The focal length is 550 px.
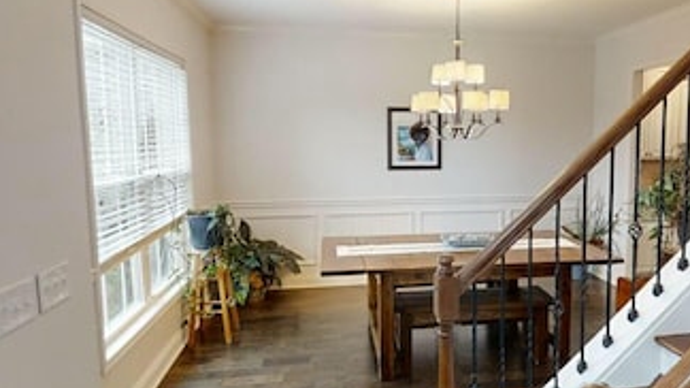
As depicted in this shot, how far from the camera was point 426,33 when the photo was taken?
542 centimetres

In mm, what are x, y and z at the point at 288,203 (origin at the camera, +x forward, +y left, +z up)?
(5624, 512, -91)

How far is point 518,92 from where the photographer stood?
5659 millimetres

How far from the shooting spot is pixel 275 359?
3.84 metres

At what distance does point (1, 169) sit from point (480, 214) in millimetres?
4868

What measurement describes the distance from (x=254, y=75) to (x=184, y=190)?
1.47 metres

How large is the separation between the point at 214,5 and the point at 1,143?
3428 millimetres

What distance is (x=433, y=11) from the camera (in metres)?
4.54

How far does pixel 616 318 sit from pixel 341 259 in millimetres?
1966

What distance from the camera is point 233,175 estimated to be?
18.4 feet

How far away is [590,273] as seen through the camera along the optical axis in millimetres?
5559

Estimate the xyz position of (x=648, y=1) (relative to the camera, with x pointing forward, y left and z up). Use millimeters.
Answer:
(4012, -2414, 1530)

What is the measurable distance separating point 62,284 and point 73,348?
212mm

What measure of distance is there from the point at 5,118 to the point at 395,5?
3.40 m

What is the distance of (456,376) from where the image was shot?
11.4 ft

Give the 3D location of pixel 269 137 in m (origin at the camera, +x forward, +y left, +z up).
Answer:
(5.57, 0.69, 0.56)

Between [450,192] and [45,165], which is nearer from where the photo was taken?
[45,165]

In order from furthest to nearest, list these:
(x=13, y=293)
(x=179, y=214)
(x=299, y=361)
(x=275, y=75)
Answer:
(x=275, y=75), (x=179, y=214), (x=299, y=361), (x=13, y=293)

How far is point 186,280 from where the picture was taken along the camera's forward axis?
14.4ft

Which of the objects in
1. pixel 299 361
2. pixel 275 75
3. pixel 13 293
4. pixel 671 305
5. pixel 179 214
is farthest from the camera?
pixel 275 75

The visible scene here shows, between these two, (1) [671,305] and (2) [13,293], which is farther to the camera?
(1) [671,305]

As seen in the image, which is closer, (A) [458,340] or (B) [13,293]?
(B) [13,293]

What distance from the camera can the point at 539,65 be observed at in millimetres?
5660
